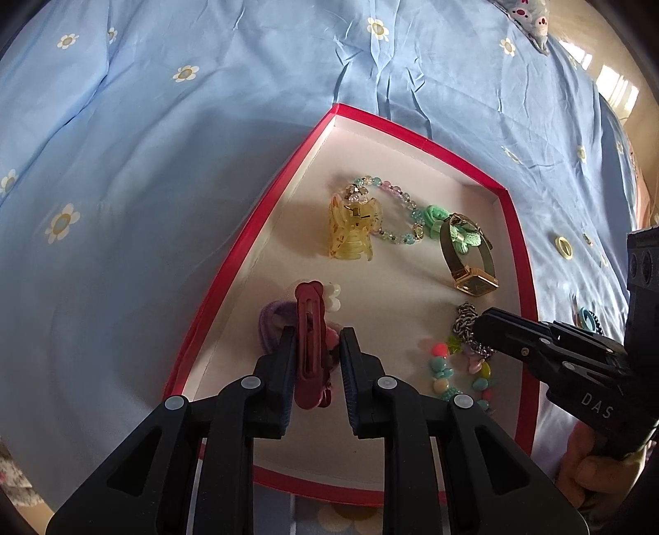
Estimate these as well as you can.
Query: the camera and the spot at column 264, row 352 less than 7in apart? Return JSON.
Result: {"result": true}
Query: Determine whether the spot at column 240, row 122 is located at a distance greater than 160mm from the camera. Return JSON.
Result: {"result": true}
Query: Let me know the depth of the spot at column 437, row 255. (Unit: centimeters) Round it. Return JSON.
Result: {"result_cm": 18}
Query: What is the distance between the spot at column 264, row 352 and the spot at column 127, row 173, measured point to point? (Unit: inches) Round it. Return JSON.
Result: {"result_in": 9}
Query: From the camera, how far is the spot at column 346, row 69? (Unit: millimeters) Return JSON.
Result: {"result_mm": 308}
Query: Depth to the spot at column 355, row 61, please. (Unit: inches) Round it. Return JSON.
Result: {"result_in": 12}
